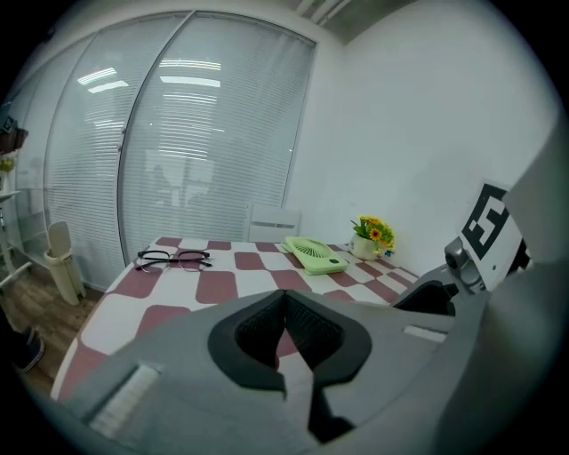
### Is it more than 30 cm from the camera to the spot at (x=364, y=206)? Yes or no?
Yes

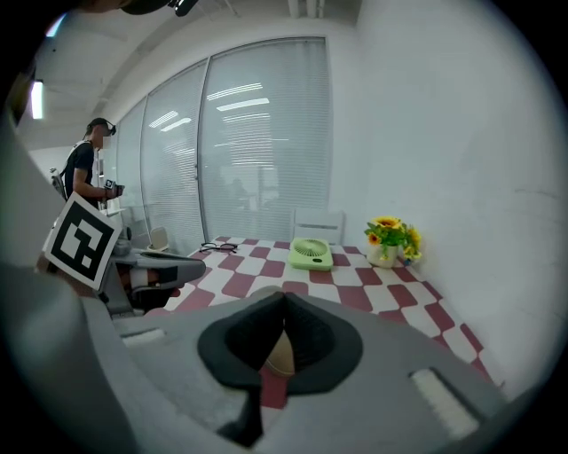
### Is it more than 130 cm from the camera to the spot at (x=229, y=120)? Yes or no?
No

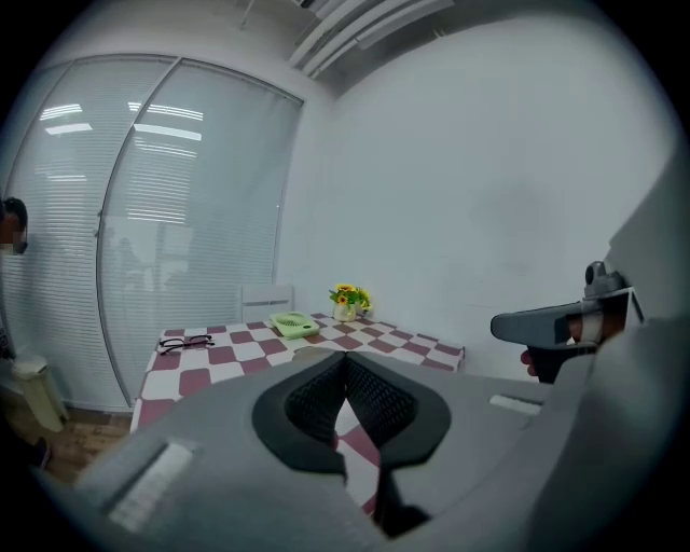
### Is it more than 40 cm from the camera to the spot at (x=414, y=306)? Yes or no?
Yes

